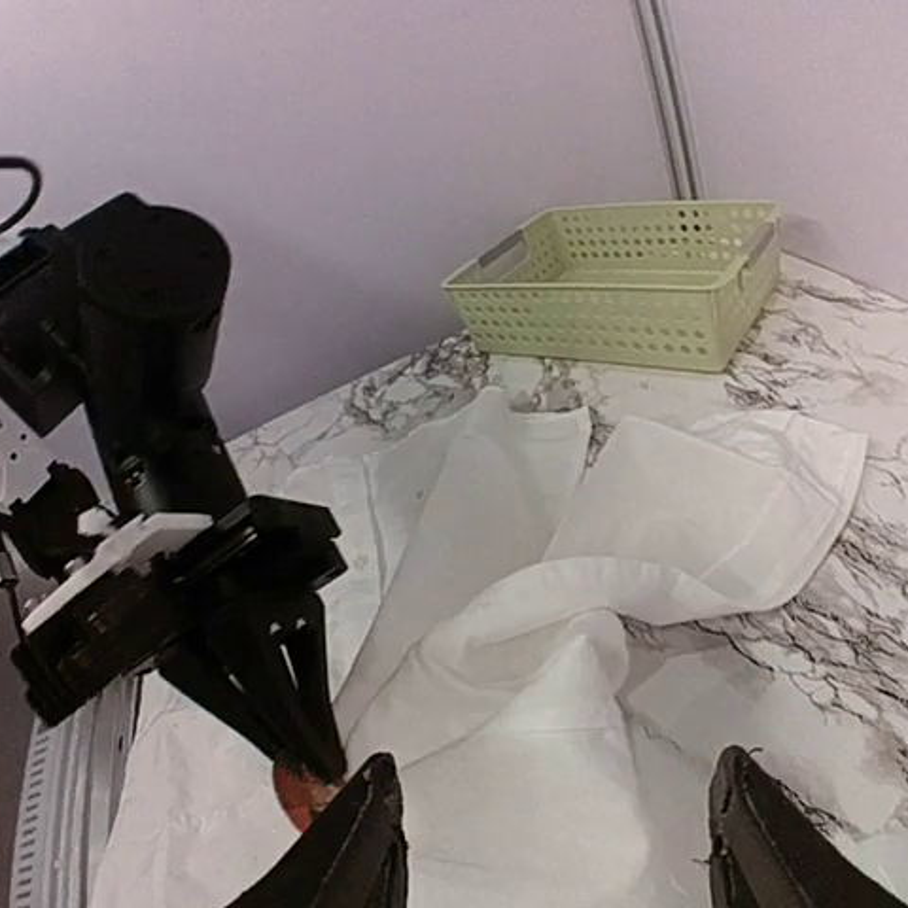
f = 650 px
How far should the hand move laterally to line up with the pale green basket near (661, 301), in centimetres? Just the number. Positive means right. +9
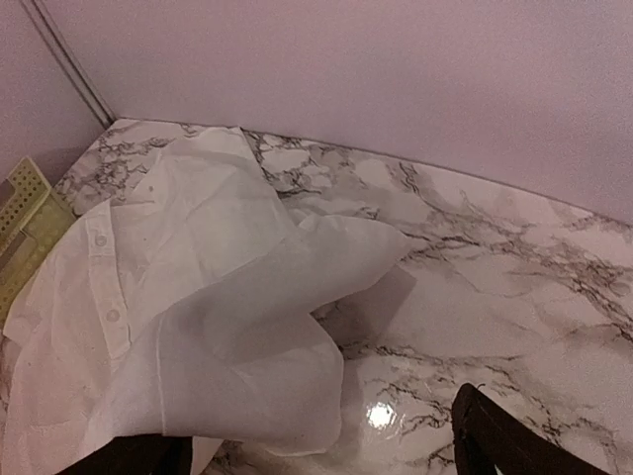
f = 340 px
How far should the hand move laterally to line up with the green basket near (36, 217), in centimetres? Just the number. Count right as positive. -34
